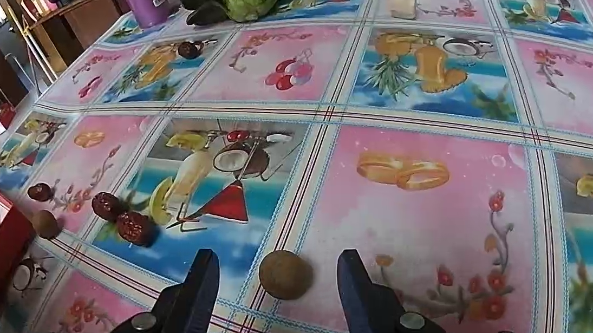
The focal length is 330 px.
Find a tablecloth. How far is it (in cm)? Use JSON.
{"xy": [417, 108], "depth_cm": 21.1}
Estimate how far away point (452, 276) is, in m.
0.136
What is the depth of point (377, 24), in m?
0.298
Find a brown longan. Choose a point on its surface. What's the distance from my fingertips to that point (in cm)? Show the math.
Where the fingertips would meet: at (280, 262), depth: about 12.9 cm
Brown longan: at (284, 274), depth: about 14.4 cm
Forward = object depth - fingertip depth = 14.4 - 12.9 = 1.5 cm
Right of the fingertips: about 0.2 cm
Down from the fingertips: about 1.0 cm
Distance = sqrt(forward^2 + right^2 + down^2) = sqrt(1.5^2 + 0.2^2 + 1.0^2) = 1.8 cm
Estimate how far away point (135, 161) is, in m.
0.252
